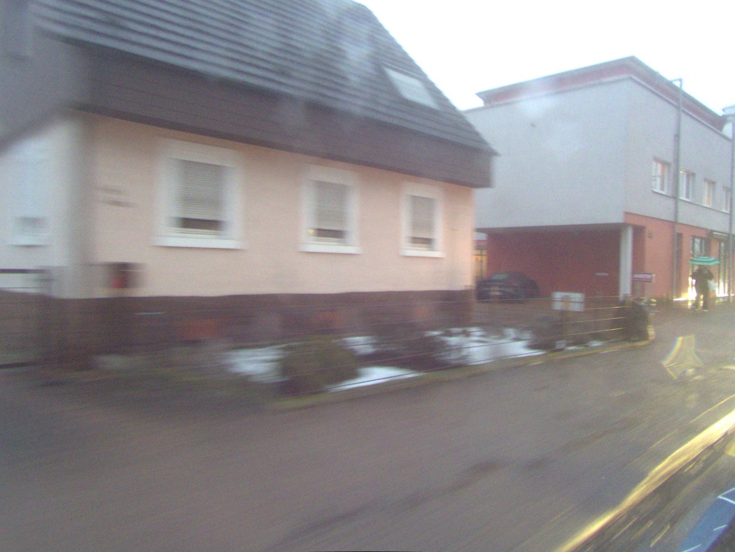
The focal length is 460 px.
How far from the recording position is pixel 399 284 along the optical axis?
399 inches

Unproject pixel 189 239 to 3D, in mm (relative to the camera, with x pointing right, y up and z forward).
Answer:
(-2866, 560, 7308)

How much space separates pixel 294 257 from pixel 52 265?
3.74 m

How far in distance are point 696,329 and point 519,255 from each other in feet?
37.4

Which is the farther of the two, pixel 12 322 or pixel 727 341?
pixel 727 341

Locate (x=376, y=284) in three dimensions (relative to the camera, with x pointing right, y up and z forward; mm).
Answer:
(204, -184, 9776)

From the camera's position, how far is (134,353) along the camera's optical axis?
6.71 m

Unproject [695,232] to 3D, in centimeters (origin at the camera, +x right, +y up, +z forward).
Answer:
(1506, 192, 2096)

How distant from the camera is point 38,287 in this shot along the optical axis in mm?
6355

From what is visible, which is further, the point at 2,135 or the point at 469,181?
the point at 469,181

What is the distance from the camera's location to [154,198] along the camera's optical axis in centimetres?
701

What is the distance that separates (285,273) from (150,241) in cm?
238

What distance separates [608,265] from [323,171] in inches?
629

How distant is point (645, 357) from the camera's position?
7344 millimetres

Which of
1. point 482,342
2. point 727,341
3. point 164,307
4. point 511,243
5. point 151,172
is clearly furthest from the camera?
point 511,243

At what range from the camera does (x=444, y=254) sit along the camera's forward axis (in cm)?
1101

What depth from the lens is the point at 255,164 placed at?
801 centimetres

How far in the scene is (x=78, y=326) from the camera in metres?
6.39

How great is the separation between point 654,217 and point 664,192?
4.06 ft

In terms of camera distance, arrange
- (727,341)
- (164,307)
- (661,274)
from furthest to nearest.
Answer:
1. (661,274)
2. (727,341)
3. (164,307)

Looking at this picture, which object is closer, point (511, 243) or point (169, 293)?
point (169, 293)

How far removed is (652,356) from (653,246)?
12.9m

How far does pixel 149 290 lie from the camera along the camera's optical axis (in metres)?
6.99
